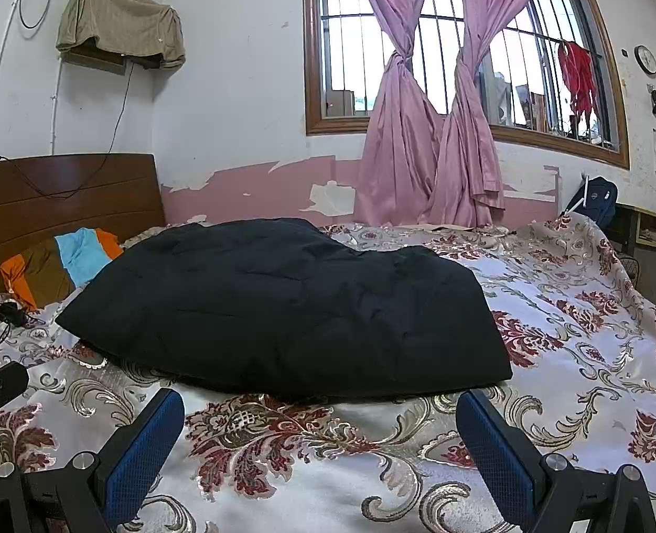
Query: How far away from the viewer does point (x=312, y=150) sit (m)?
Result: It's roughly 1.487 m from the lens.
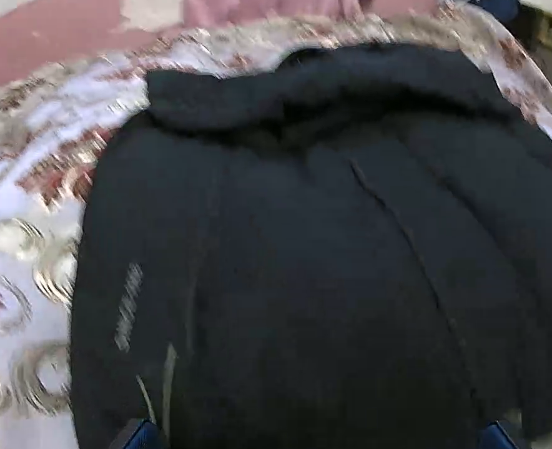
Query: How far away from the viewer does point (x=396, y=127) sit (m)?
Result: It's roughly 0.372 m from the lens.
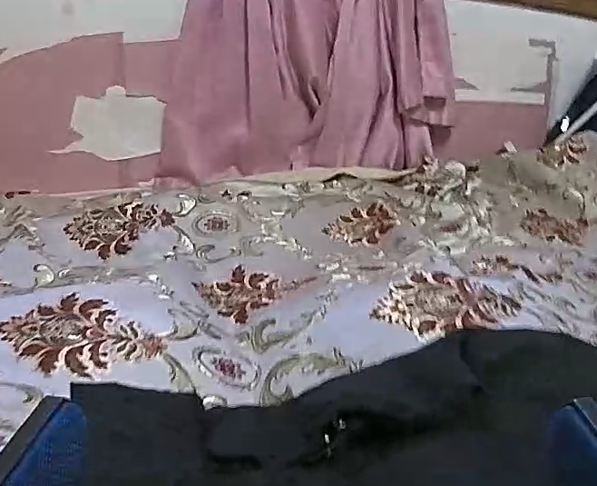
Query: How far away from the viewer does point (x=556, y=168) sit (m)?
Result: It's roughly 1.198 m from the lens.
